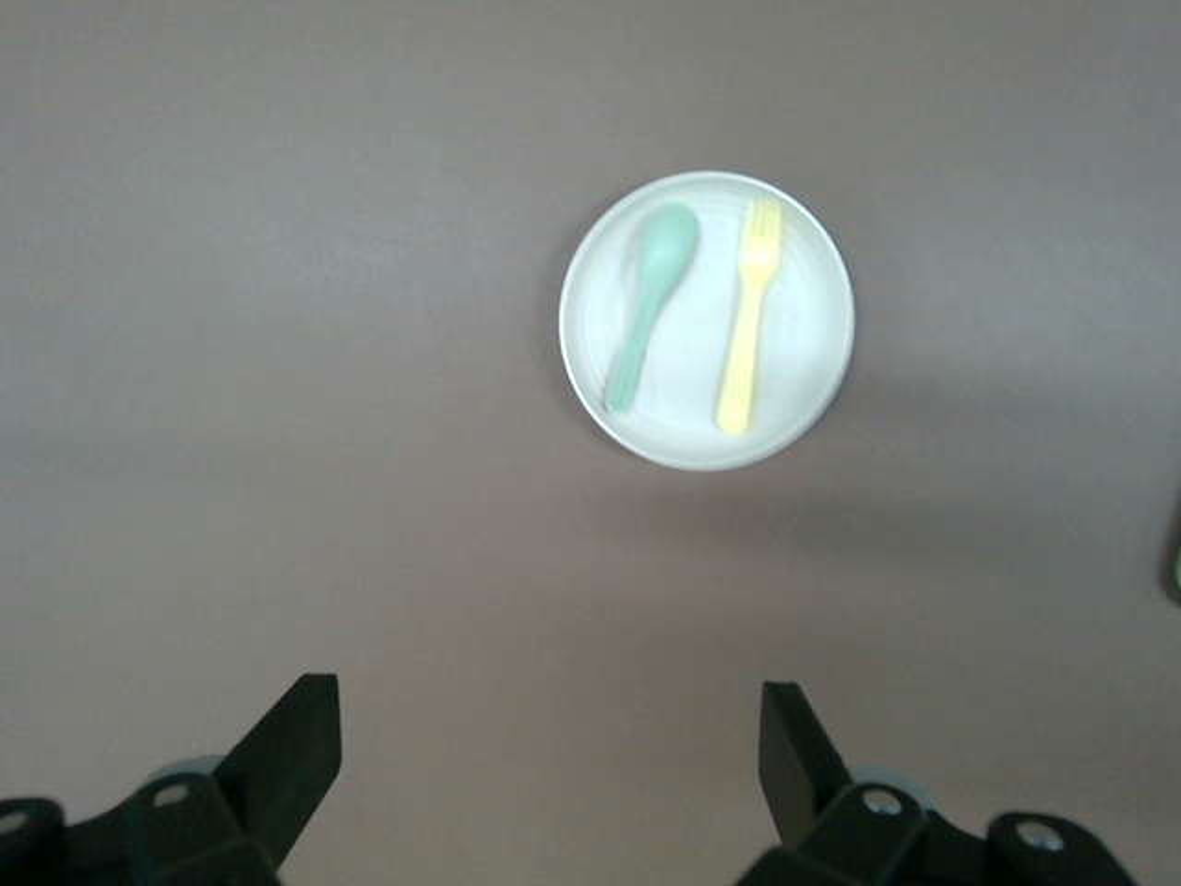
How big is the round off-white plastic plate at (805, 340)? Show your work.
Physical size: about 20.4 cm
Opposite edges: (706, 172), (706, 469)
Size in the image = 469 - 172 = 297 px
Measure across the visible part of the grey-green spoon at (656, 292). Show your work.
Physical size: about 13.9 cm
Opposite edges: (632, 402), (676, 204)
Size in the image = sqrt((676 - 632)^2 + (402 - 204)^2) = 203 px
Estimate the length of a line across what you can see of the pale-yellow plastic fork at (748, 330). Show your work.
Physical size: about 16.3 cm
Opposite edges: (733, 435), (767, 199)
Size in the image = sqrt((767 - 733)^2 + (435 - 199)^2) = 238 px
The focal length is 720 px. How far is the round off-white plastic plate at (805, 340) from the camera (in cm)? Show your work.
Distance from the camera = focal length * physical size / size in the image = 720 * 20.4 / 297 = 49.5 cm
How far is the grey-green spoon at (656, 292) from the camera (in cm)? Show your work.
Distance from the camera = focal length * physical size / size in the image = 720 * 13.9 / 203 = 49.3 cm
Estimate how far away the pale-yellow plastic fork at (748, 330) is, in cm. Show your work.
Distance from the camera = focal length * physical size / size in the image = 720 * 16.3 / 238 = 49.3 cm
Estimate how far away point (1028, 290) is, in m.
0.497
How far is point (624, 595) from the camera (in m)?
0.547
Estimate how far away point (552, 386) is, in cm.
52.1
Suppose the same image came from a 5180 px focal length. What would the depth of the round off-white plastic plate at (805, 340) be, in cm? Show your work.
Distance from the camera = focal length * physical size / size in the image = 5180 * 20.4 / 297 = 355.8 cm
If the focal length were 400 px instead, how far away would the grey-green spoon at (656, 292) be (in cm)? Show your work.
Distance from the camera = focal length * physical size / size in the image = 400 * 13.9 / 203 = 27.4 cm
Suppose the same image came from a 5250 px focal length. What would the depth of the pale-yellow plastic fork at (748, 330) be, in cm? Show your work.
Distance from the camera = focal length * physical size / size in the image = 5250 * 16.3 / 238 = 359.6 cm
